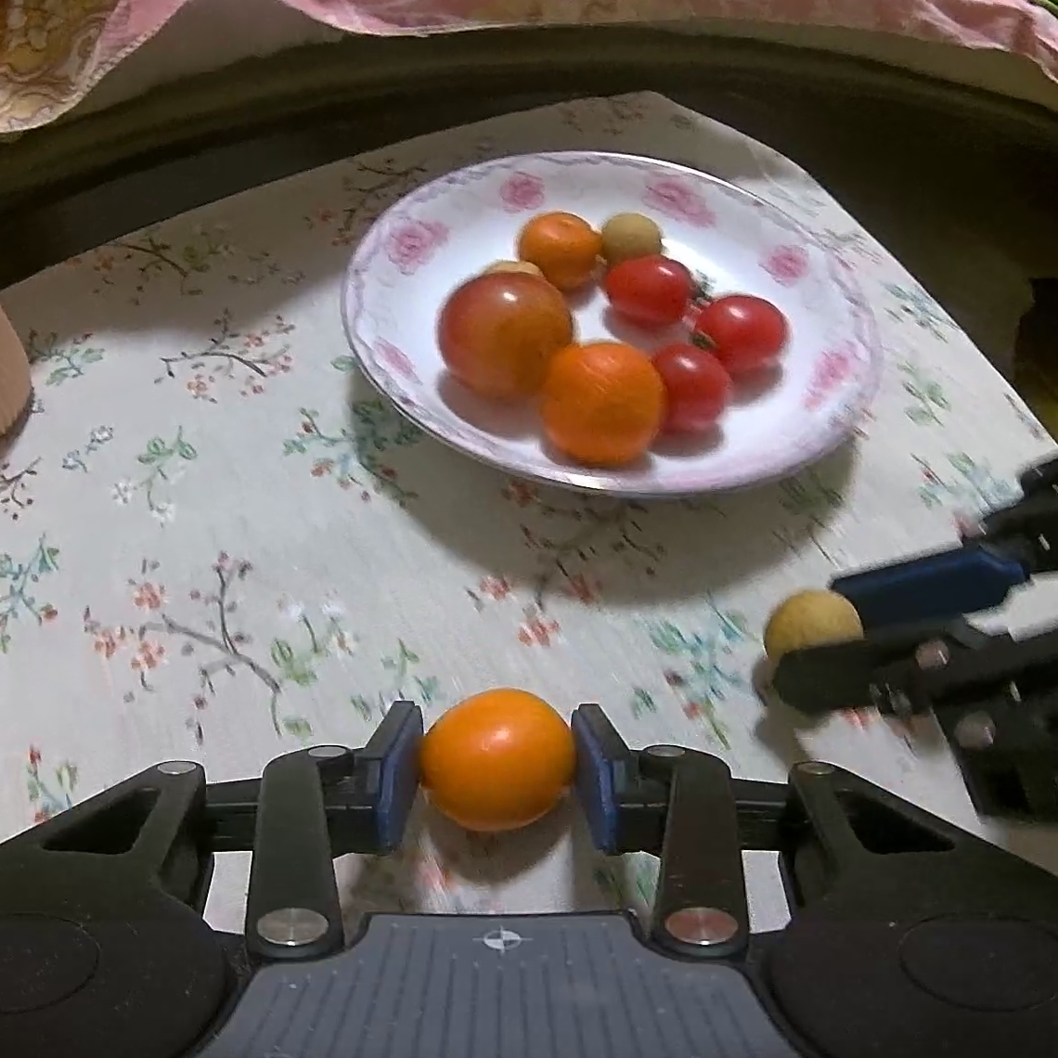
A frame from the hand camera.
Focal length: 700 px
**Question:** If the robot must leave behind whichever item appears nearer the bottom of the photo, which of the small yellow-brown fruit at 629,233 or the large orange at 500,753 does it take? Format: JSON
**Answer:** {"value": "the small yellow-brown fruit"}

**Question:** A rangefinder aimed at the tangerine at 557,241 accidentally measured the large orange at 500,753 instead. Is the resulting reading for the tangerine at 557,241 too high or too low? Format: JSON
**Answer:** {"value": "too low"}

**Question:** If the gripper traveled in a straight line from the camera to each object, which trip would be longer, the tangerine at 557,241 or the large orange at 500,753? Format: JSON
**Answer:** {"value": "the tangerine"}

